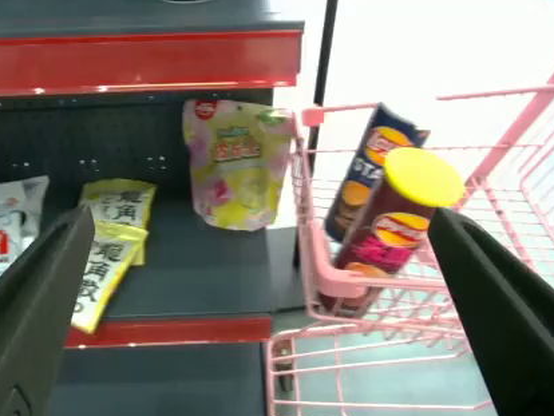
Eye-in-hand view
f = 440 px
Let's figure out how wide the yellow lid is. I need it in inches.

2.7 inches.

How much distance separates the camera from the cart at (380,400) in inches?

41.7 inches.

